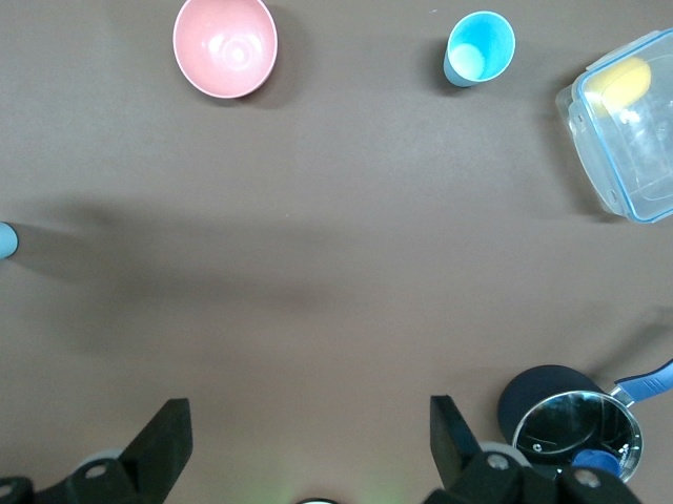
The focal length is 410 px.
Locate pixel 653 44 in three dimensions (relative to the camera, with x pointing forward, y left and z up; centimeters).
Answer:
(47.1, -36.6, 24.4)

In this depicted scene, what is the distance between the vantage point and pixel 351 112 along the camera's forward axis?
1.856ft

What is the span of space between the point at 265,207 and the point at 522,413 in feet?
1.536

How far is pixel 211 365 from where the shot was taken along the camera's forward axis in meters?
0.659

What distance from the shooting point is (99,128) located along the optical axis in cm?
59.4

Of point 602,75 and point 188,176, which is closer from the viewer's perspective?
point 602,75

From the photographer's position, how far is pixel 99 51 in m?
0.572

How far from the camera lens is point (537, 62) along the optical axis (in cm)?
53.6

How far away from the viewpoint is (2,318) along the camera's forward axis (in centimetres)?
66.8

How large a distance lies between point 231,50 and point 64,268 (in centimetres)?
42.8

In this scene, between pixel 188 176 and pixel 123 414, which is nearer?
pixel 188 176

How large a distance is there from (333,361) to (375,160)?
1.037 ft

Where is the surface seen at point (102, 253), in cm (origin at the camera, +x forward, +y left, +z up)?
(63.3, 37.0, 0.0)

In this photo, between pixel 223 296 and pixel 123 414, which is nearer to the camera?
pixel 223 296

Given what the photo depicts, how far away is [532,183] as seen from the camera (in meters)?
0.567

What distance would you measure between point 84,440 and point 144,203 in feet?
1.451

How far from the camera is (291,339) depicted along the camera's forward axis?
640 millimetres

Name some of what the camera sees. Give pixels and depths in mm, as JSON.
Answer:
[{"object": "pink bowl", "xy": [224, 46], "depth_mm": 549}, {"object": "standing cup", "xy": [478, 46], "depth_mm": 528}, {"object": "box", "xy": [624, 123], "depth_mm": 493}]
